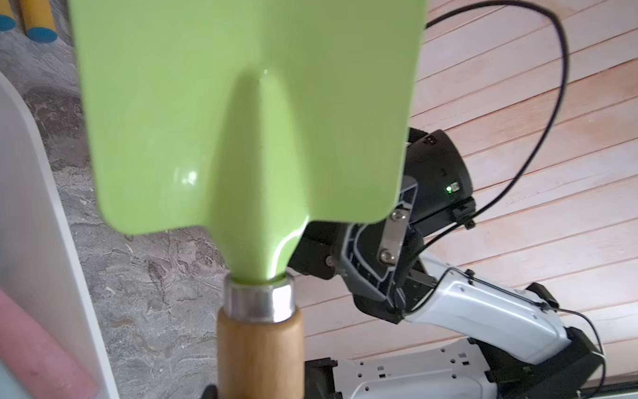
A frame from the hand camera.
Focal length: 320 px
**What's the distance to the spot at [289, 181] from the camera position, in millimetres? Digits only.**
66

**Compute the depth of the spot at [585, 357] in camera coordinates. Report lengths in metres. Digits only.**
0.372

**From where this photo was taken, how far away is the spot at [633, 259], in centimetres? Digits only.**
71.1

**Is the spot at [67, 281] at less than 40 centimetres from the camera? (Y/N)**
Y

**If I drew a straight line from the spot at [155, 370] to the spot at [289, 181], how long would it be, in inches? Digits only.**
13.3

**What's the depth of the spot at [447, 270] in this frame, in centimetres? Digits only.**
35.2

